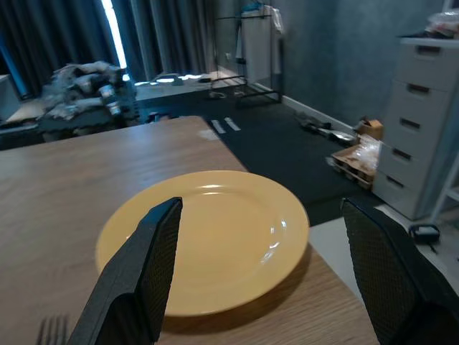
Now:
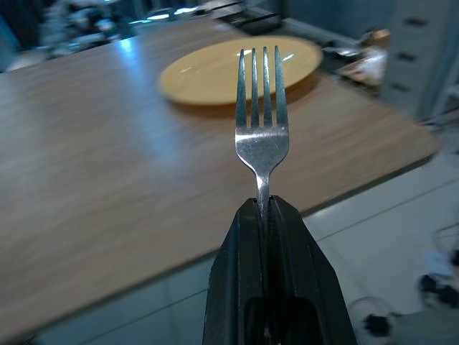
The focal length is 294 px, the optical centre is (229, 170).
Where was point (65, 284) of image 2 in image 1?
out of view
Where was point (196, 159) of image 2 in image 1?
out of view
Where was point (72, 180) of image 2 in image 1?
out of view
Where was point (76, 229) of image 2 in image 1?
out of view
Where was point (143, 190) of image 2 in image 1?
out of view
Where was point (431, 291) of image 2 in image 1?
out of view
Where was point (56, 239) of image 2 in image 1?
out of view
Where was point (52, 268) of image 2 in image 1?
out of view
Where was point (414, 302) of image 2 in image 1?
out of view
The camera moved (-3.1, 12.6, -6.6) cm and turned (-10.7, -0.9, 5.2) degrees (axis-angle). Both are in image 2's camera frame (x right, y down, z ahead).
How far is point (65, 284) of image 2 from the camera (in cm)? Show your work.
Match in image 1: out of view, so can't triangulate
Depth by eye ≈ 19.4 cm
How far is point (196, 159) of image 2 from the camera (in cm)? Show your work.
Match in image 1: out of view, so can't triangulate
Depth by eye ≈ 27.2 cm
